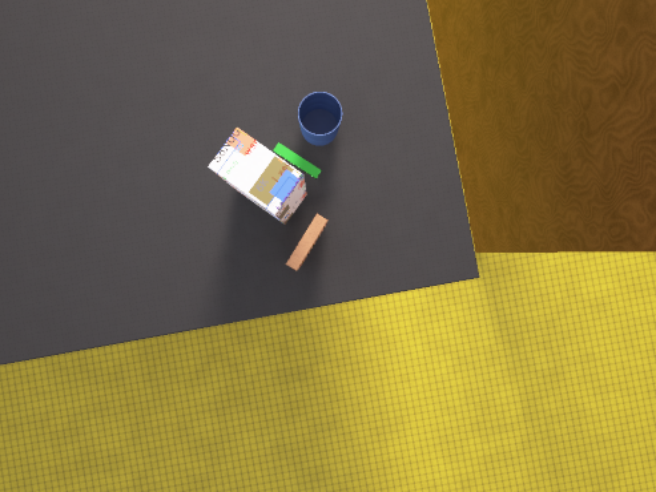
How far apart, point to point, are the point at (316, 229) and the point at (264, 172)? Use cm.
9.9 centimetres
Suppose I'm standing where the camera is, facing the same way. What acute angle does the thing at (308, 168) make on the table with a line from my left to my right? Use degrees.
33°
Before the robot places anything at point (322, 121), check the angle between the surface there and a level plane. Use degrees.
0°
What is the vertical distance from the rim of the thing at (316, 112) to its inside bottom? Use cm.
6.6 centimetres
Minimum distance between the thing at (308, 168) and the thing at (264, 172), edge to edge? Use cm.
2.2 centimetres
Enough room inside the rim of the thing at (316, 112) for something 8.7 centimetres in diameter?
no
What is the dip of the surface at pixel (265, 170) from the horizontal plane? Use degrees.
0°
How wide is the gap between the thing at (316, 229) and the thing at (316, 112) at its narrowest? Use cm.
9.9 centimetres
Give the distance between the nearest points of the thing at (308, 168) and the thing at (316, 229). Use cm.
5.6 centimetres
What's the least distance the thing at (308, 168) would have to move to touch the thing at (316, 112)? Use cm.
2.3 centimetres
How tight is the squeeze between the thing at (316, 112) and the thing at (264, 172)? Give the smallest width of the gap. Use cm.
5.8 centimetres
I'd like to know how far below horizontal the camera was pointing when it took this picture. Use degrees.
88°
